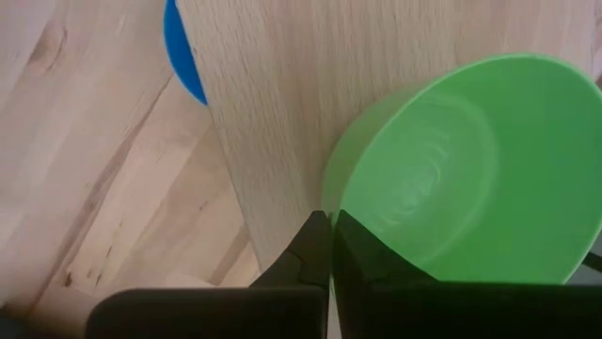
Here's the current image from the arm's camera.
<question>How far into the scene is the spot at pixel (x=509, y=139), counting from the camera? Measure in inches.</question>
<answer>6</answer>
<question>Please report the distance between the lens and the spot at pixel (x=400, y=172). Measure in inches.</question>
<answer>6</answer>
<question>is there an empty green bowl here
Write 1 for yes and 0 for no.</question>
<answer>1</answer>
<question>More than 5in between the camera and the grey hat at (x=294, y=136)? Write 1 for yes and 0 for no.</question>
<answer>grey hat not found</answer>
